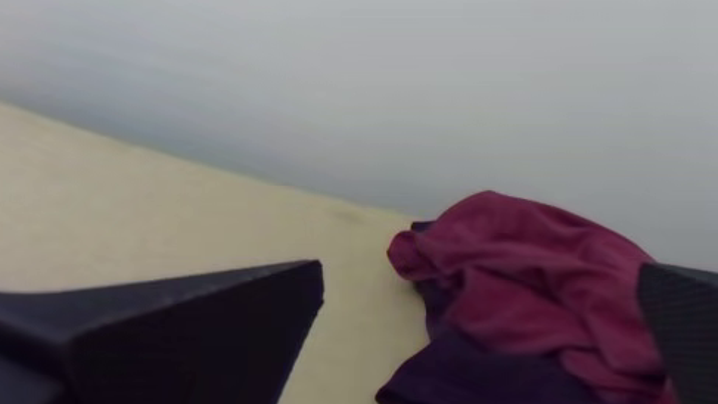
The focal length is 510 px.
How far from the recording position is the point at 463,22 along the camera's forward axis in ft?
1.819

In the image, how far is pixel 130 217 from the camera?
0.424 m

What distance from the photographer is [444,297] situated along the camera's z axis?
364 millimetres

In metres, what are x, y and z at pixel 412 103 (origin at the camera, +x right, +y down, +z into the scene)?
(0.062, -0.116, 0.594)

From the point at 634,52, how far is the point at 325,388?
527 mm

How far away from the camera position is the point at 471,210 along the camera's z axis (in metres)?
0.411

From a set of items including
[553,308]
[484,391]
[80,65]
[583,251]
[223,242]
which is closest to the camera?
[484,391]

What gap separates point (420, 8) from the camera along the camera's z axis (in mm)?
555

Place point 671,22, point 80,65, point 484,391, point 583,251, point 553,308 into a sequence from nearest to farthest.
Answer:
1. point 484,391
2. point 553,308
3. point 583,251
4. point 671,22
5. point 80,65

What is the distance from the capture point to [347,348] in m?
0.325

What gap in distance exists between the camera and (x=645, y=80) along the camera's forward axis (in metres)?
0.548

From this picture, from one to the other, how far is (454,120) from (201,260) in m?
0.347

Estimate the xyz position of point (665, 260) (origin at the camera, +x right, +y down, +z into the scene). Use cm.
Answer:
(43.0, 9.4, 62.7)

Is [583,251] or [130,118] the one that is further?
[130,118]

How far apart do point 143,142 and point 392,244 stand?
0.415m

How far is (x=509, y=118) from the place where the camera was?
0.586 metres

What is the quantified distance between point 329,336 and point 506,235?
0.528 feet

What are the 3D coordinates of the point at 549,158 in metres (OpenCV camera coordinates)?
(0.235, -0.053, 0.596)

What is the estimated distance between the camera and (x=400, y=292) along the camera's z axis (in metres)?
0.405

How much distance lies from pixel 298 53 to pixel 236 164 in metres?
0.161

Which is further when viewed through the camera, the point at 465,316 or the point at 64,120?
the point at 64,120

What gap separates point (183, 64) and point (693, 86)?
0.664 m

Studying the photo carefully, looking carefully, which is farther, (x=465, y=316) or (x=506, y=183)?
(x=506, y=183)
